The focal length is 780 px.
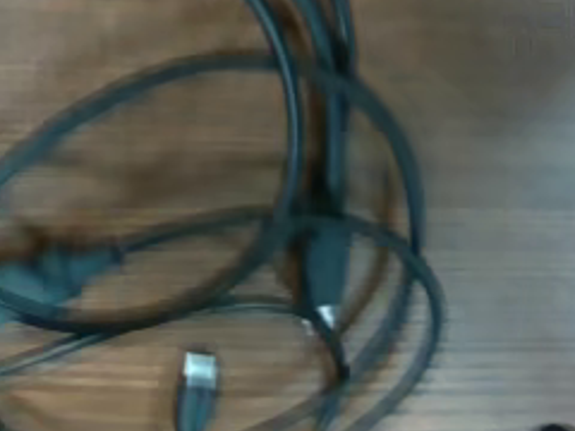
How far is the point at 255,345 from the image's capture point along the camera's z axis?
21.2 cm

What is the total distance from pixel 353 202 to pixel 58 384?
0.297 ft

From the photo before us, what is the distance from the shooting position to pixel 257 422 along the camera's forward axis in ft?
0.738

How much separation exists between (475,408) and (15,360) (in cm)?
13.6

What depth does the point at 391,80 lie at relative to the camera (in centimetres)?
18.6

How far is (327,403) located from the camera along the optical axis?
227 mm

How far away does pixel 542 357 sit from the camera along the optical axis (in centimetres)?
24.1

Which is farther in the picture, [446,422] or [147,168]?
[446,422]

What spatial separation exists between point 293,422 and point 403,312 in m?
0.046

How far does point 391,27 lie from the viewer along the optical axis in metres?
0.180

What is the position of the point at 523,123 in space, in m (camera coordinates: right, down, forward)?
(0.058, -0.023, 0.201)

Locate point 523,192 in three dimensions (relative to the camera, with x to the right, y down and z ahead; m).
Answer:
(0.061, -0.006, 0.211)

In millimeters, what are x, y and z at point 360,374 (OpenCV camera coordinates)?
(20, 45, 226)

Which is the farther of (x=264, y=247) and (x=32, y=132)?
(x=264, y=247)

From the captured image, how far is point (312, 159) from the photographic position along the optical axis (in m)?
0.189

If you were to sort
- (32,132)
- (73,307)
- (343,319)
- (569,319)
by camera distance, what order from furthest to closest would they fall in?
(569,319) → (343,319) → (73,307) → (32,132)

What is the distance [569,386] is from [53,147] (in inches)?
6.77

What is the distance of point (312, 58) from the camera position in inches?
7.01

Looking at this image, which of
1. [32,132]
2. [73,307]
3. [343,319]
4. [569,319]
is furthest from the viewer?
[569,319]

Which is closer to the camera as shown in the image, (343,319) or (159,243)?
(159,243)

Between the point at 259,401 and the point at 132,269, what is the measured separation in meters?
0.058

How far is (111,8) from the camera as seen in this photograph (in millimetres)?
161

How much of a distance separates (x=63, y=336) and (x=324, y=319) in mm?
68
